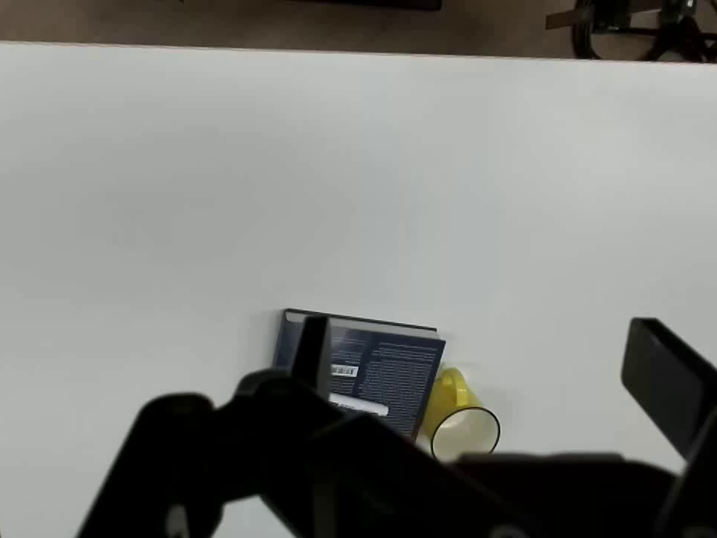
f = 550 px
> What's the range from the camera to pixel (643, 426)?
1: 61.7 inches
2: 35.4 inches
2: 35.4 inches
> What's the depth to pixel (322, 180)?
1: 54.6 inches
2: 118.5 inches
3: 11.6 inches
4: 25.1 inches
4: 25.1 inches
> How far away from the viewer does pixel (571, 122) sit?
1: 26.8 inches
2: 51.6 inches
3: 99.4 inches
1: 26.8 inches
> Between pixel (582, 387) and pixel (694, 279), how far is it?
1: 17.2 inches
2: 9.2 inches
2: 9.2 inches
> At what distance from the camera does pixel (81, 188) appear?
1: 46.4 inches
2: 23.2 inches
2: 23.2 inches
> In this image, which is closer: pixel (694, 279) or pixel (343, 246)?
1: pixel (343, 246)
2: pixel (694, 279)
1: pixel (343, 246)
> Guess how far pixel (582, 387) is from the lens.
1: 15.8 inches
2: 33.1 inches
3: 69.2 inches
2: 33.1 inches
